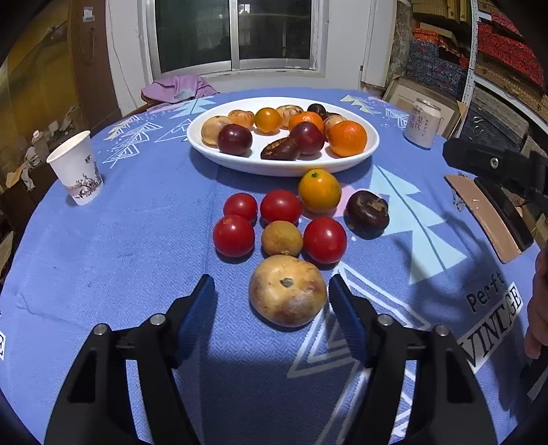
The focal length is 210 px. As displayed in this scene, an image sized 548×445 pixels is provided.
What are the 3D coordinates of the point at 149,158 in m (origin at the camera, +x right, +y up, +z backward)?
(-0.178, 0.098, -0.261)

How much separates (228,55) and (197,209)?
1390 mm

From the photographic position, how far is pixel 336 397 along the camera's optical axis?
0.09 m

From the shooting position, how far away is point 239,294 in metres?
0.13

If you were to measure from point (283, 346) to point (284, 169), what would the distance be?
0.14 metres

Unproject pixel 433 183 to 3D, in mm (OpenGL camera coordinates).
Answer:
(226, 58, -224)

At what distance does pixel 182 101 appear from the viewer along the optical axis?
0.83 meters

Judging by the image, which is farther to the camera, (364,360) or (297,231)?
(297,231)

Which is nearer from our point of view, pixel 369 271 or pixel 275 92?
pixel 369 271

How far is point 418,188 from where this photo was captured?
214mm

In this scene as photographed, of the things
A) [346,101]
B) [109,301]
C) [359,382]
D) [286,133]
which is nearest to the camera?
[359,382]

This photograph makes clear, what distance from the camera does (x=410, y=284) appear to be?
13.2cm

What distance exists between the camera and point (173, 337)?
0.07 meters

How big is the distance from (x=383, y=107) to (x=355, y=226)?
48.6cm

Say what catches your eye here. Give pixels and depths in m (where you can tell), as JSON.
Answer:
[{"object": "small tan fruit", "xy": [282, 238], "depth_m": 0.138}, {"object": "dark brown fruit", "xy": [367, 213], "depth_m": 0.156}, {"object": "drink can", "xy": [422, 123], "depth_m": 0.274}, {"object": "large tan round fruit", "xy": [287, 290], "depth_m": 0.107}, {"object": "white oval plate", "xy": [219, 151]}, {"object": "yellow-orange fruit", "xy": [319, 190], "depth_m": 0.160}]

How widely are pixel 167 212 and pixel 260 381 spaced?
163 millimetres

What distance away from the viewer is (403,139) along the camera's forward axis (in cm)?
32.2

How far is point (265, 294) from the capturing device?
0.349ft
